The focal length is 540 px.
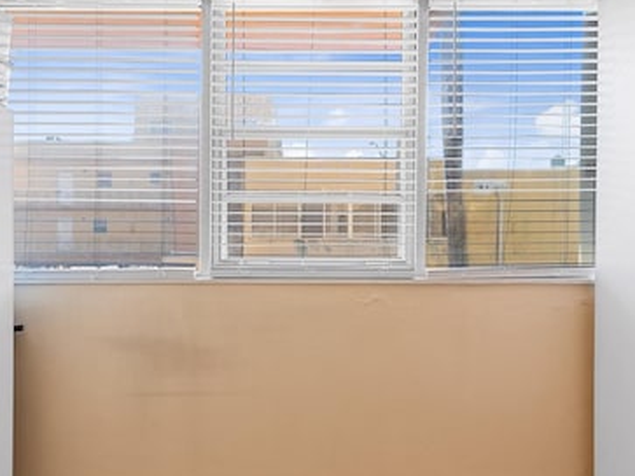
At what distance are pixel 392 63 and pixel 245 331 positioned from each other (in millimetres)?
1263

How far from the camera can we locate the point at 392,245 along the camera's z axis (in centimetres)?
228

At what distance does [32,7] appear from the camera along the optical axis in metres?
2.15

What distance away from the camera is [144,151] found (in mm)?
2190

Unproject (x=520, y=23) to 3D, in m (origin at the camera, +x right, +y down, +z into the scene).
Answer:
(0.86, -0.91, 2.26)

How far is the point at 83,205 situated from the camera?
7.12ft

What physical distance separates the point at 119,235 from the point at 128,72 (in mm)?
671

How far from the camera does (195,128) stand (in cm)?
221

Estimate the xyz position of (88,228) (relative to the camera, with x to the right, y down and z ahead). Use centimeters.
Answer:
(-94, -4, 218)

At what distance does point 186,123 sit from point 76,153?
46 cm

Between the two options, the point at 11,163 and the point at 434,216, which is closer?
the point at 11,163

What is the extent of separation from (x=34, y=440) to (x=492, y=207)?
2.08 meters

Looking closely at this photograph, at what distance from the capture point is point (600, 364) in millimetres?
2119

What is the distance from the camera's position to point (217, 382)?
215 centimetres

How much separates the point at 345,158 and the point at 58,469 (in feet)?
5.57

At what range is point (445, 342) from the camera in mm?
2194

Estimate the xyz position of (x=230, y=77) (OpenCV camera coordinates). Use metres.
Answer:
(-0.37, -0.67, 2.21)

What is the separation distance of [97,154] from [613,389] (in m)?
2.21

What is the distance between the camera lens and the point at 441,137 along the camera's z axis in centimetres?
226

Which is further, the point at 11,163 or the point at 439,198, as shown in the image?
the point at 439,198
